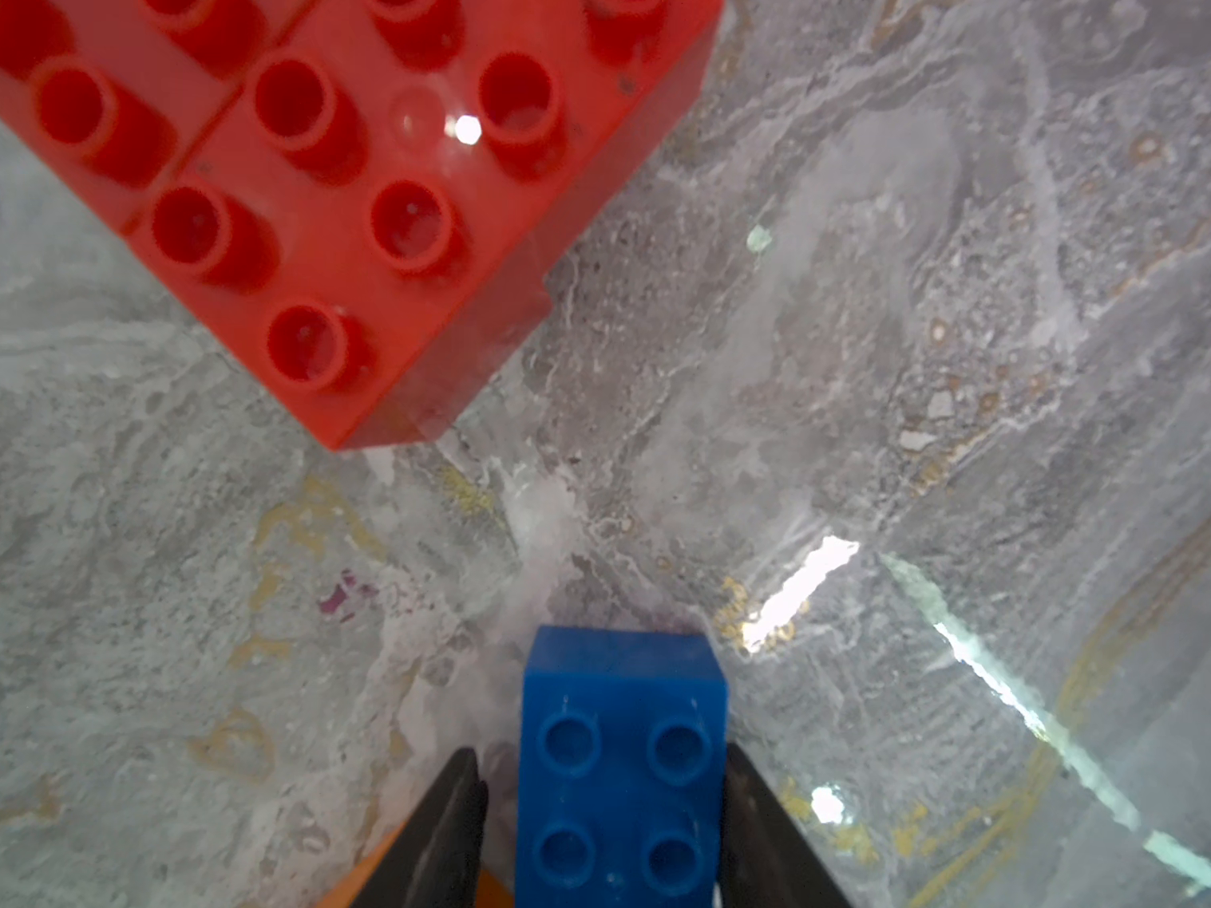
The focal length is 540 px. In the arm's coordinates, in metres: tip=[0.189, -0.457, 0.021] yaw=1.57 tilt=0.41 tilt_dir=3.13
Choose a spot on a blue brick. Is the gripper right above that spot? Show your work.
Blue brick: pixel (623, 824)
Where the gripper would land: (599, 769)
Gap right in the image ~ 0.003 m
Gap up in the image ~ 0.000 m
Image right, in the arm's axes = (cos(yaw), sin(yaw)) = (cos(1.57), sin(1.57)) = (0.001, 1.000)
Image up, in the arm's axes = (-sin(yaw), cos(yaw)) = (-1.000, 0.001)
Move = gap right * image right + gap up * image up = 0.003 * (0.001, 1.000) + 0.000 * (-1.000, 0.001) = (0.000, 0.003) m
Target = tip + move = (0.189, -0.457) + (0.000, 0.003) = (0.189, -0.454) m
Length of the move = sqrt(0.000**2 + 0.003**2) = 0.003 m
Lined up (within 0.02 m)? 0.003 < 0.02, so yes
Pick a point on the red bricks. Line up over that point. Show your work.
Red bricks: pixel (351, 203)
Where the gripper would land: (599, 769)
Gap right in the image ~ -0.027 m
Gap up in the image ~ 0.079 m
Image right, in the arm's axes = (cos(yaw), sin(yaw)) = (cos(1.57), sin(1.57)) = (0.001, 1.000)
Image up, in the arm's axes = (-sin(yaw), cos(yaw)) = (-1.000, 0.001)
Move = gap right * image right + gap up * image up = -0.027 * (0.001, 1.000) + 0.079 * (-1.000, 0.001) = (-0.079, -0.027) m
Target = tip + move = (0.189, -0.457) + (-0.079, -0.027) = (0.110, -0.484) m
Length of the move = sqrt((-0.079)**2 + (-0.027)**2) = 0.083 m
Lined up before moving (within 0.02 m)? 0.083 >= 0.02, so no
